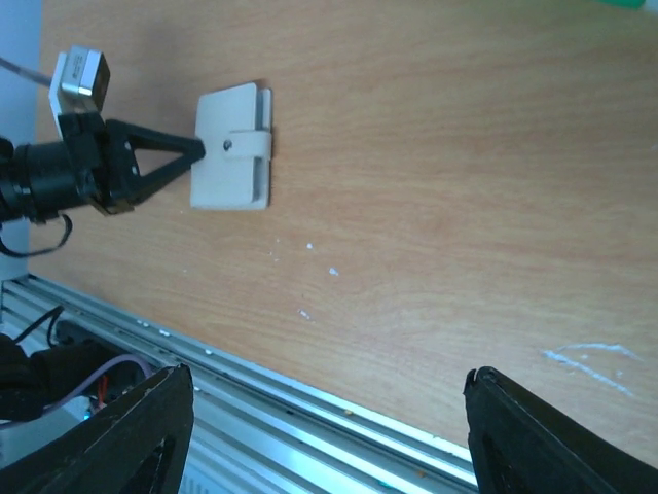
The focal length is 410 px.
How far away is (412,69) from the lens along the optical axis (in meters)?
0.278

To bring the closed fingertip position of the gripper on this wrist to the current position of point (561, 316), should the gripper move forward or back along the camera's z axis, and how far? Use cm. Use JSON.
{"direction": "forward", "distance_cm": 13.5}

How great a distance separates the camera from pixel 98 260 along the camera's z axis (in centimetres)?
50.9

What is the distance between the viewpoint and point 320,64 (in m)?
0.320

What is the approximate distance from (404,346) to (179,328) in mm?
250

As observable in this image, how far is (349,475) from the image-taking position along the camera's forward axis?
30.9cm

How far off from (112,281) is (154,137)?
9.05 inches

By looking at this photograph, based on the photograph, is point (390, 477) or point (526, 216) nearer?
point (526, 216)

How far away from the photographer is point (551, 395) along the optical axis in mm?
233

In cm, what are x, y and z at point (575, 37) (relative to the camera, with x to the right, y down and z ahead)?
(14.0, -11.6, 22.5)

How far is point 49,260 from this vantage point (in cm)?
58.4

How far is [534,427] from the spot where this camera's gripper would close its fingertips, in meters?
0.045

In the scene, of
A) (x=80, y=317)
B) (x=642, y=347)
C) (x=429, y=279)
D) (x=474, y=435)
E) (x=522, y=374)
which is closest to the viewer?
(x=474, y=435)

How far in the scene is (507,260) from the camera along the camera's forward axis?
0.246 meters

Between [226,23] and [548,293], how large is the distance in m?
0.356

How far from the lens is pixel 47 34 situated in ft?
1.914

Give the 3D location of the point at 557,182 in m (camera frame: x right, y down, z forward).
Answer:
(0.133, -0.035, 0.231)

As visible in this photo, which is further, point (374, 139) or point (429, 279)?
point (374, 139)

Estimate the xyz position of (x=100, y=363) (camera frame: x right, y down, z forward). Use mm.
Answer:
(-267, 142, 474)

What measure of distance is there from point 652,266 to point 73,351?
540 millimetres

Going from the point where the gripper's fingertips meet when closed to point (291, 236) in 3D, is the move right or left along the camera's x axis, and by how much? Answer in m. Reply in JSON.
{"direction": "left", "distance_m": 0.029}

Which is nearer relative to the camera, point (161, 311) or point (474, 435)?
point (474, 435)

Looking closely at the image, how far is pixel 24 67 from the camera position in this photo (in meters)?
0.630

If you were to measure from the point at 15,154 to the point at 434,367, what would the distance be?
349mm

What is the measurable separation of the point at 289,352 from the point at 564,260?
0.711ft

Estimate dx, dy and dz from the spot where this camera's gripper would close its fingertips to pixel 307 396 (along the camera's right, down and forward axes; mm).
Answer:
(-16, 92, 238)

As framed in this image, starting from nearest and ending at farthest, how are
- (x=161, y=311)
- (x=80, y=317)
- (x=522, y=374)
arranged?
(x=522, y=374) < (x=161, y=311) < (x=80, y=317)
